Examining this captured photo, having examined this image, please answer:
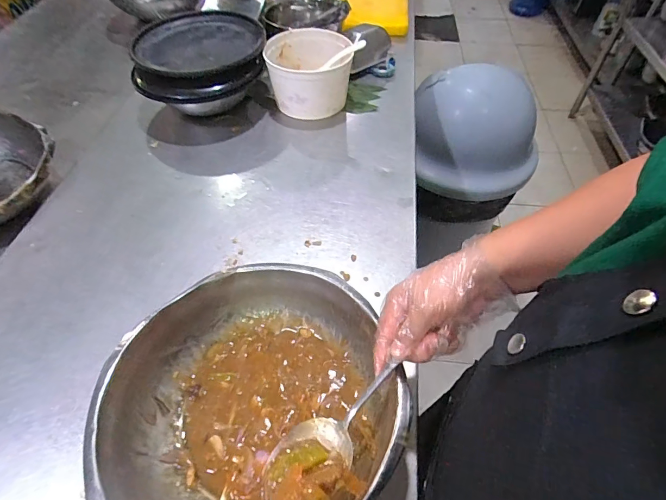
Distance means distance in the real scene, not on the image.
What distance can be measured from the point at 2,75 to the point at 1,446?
119.7 centimetres

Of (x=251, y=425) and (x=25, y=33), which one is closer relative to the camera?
(x=251, y=425)

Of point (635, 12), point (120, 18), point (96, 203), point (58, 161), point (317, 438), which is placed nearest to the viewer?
point (317, 438)

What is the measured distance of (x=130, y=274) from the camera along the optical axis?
1.813ft

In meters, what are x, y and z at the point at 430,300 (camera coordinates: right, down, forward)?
(0.085, 0.044, 0.337)

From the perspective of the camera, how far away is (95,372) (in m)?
0.467

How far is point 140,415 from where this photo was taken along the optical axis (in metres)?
0.400

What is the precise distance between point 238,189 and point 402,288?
391 mm

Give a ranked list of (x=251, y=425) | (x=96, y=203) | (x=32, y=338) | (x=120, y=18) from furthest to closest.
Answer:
(x=120, y=18) > (x=96, y=203) > (x=32, y=338) > (x=251, y=425)

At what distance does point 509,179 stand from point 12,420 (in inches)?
46.05

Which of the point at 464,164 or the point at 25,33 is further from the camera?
the point at 25,33

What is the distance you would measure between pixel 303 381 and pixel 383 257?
0.223m

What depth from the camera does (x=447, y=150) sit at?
3.560ft

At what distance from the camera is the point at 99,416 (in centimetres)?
36.3

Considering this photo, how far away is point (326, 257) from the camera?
0.573 meters

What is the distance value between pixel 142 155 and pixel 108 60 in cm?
60.1

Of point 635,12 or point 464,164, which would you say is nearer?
point 464,164

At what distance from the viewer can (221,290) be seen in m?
0.481

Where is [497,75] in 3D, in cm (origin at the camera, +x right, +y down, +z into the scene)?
(44.5, -47.1, 104.9)

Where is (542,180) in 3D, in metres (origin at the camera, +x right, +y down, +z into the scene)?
(1.014, -0.334, 1.876)

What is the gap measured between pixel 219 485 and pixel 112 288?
30.7 centimetres

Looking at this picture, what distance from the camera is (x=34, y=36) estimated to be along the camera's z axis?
4.303 ft

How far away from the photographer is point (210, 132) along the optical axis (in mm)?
824
